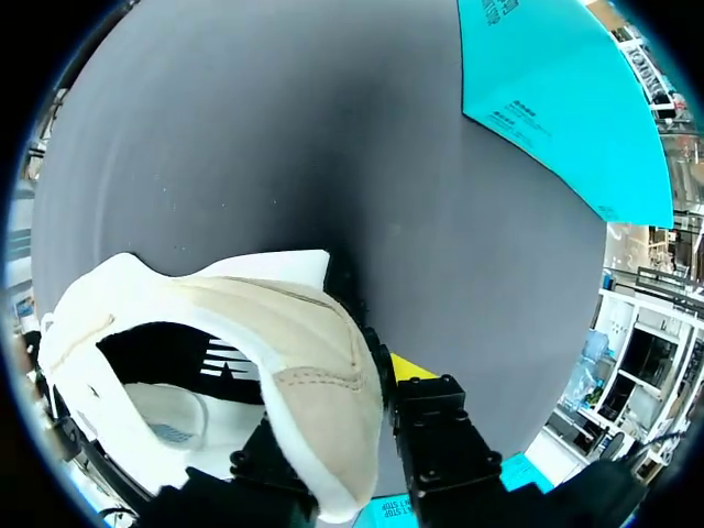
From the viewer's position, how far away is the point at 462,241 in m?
0.154

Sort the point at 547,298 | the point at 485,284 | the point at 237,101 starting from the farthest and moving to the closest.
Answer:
the point at 547,298 > the point at 485,284 > the point at 237,101

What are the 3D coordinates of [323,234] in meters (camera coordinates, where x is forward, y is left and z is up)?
(0.134, 0.026, 0.021)

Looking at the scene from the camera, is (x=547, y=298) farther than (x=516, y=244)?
Yes

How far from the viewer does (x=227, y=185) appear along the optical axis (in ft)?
0.383

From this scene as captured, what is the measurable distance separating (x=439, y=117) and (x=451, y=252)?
0.332ft

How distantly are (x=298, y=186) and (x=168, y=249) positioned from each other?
0.101 m

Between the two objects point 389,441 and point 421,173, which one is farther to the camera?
point 389,441

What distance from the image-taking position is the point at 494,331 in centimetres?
17.5

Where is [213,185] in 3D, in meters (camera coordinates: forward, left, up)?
(0.114, 0.096, 0.054)

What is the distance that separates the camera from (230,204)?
0.119 metres

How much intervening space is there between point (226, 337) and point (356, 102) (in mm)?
151

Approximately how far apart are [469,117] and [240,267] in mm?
195

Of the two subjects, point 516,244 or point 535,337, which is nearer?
point 516,244

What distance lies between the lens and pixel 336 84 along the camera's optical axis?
11.8 centimetres

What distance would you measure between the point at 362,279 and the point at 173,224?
0.135 meters

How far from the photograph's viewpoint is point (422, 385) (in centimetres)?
8.4

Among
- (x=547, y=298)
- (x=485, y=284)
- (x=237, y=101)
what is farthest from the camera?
(x=547, y=298)

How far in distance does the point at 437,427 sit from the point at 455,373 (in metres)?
0.127

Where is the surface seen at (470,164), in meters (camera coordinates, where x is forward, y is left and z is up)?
(0.146, -0.076, 0.079)

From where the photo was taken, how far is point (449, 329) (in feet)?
0.535

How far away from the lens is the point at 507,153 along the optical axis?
0.152 meters

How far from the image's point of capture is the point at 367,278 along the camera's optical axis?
5.67 inches
